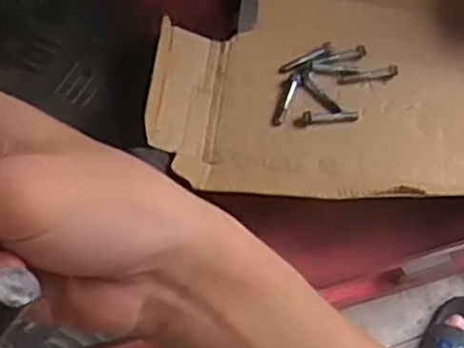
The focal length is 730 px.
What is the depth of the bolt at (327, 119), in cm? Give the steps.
Opposite edges: (294, 120), (359, 113)
Actual span ≈ 4.7 cm
Span in pixels = √((359 − 294)² + (120 − 113)²) = 65 px
Distance = focal length × actual span / span in pixels = 730 × 4.7 / 65 = 52.8 cm
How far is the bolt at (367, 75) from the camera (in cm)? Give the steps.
Opposite edges: (337, 82), (398, 71)
Actual span ≈ 4.6 cm
Span in pixels = √((398 − 337)² + (82 − 71)²) = 62 px
Distance = focal length × actual span / span in pixels = 730 × 4.6 / 62 = 54.2 cm
